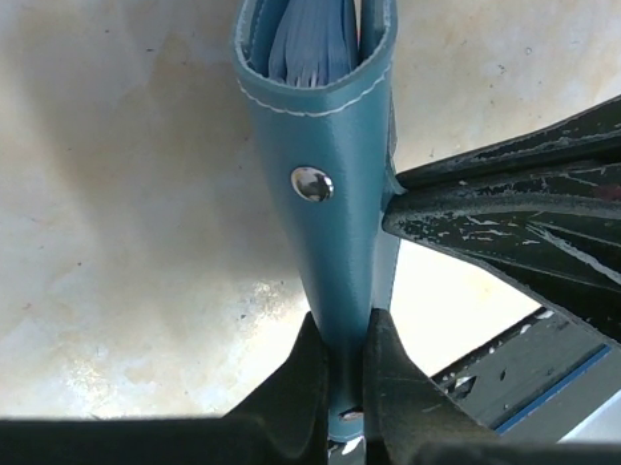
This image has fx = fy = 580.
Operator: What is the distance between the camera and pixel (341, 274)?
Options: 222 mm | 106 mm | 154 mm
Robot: 106 mm
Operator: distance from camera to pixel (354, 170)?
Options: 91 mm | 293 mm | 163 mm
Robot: 91 mm
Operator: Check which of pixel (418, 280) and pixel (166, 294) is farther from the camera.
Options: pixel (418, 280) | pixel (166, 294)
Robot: pixel (418, 280)
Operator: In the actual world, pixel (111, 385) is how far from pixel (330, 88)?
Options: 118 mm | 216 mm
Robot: 118 mm
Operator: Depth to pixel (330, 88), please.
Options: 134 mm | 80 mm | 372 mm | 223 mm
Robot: 80 mm
